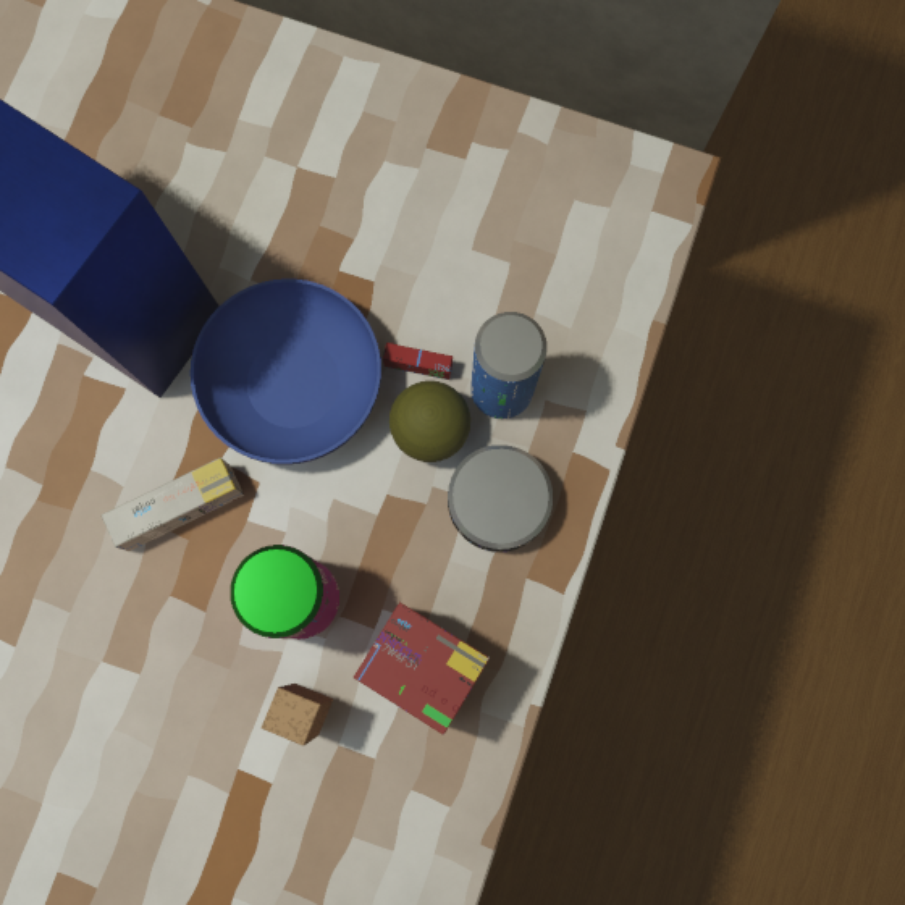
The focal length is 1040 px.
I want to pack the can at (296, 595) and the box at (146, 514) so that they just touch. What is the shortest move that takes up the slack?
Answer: 65 mm
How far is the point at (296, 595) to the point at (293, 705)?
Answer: 84 mm
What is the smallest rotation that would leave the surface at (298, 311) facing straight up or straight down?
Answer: 38 deg
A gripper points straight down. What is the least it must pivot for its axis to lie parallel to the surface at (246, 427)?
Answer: 57 deg
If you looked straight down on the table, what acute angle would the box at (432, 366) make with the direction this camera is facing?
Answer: 79 deg
